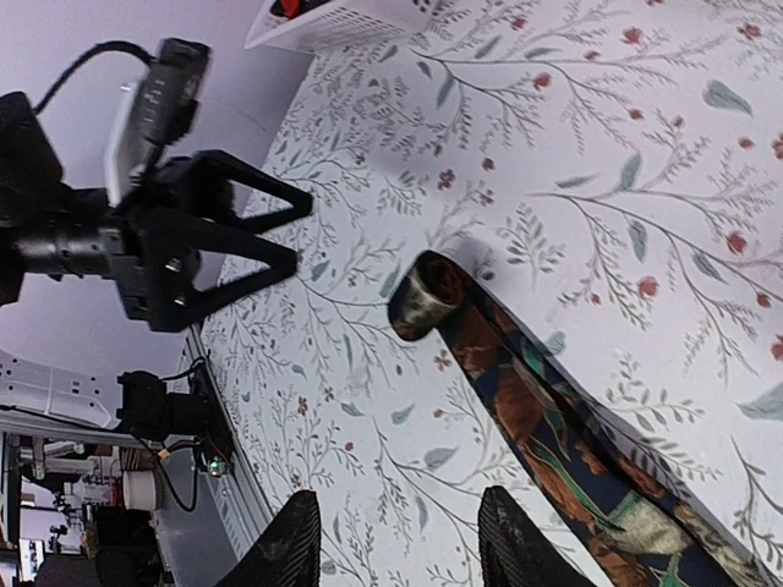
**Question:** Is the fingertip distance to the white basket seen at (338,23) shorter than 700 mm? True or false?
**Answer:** true

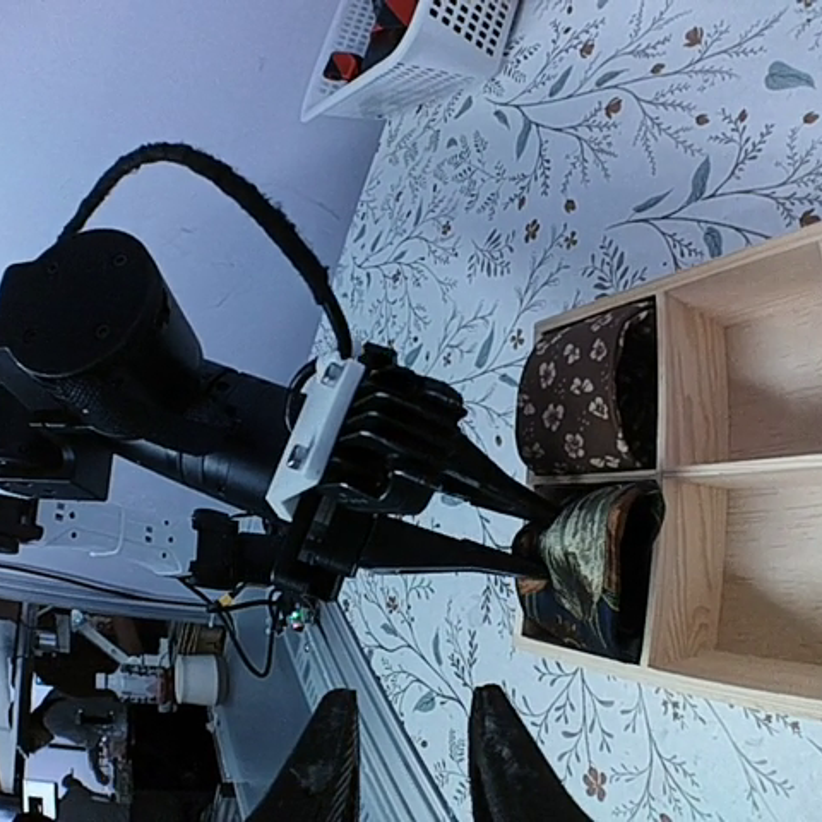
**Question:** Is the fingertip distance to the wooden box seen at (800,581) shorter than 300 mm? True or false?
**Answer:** true

